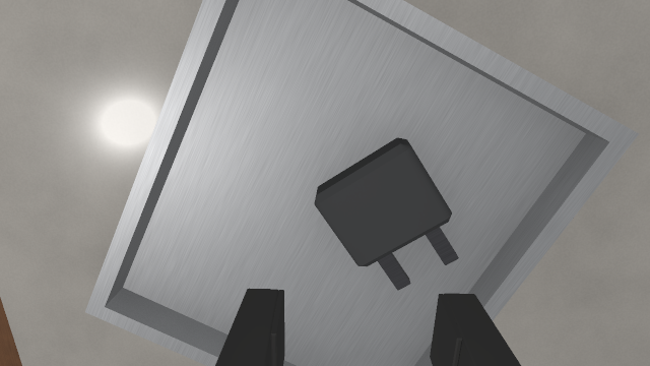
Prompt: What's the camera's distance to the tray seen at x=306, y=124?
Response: 16.1 centimetres.

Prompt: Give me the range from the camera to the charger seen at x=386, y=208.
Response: 15.4 centimetres.

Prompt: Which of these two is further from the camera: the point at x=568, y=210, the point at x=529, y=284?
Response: The point at x=529, y=284.

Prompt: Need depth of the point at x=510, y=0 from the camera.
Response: 14.7 centimetres.

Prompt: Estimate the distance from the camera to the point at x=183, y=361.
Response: 20.5 centimetres.

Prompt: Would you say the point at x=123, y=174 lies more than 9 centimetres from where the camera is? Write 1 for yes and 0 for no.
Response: 1

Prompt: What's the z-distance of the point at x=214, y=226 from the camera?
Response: 17.7 centimetres.

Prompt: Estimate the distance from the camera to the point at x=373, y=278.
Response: 18.1 centimetres.

